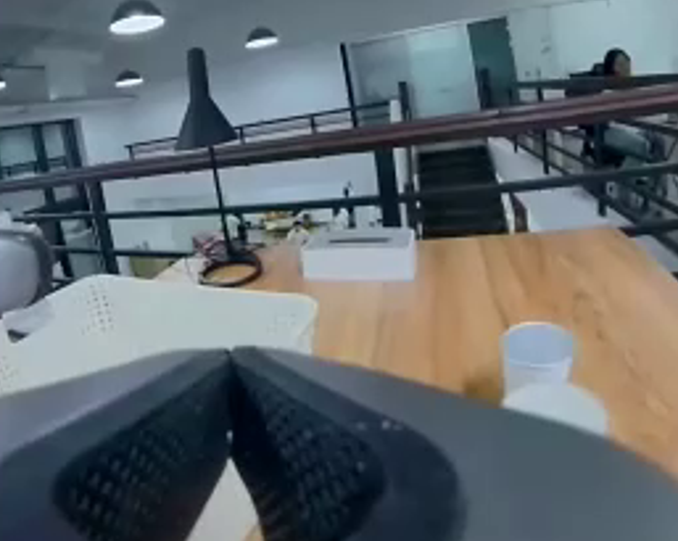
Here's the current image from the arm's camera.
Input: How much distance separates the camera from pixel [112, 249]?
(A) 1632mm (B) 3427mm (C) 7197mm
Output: (A)
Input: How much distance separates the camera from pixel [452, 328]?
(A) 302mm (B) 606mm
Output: (B)
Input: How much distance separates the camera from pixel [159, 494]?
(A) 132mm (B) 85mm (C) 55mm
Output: (B)
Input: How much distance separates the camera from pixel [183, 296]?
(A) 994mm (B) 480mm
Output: (B)
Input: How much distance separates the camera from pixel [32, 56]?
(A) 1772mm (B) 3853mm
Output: (B)
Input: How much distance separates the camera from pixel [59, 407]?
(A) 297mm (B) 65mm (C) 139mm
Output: (B)
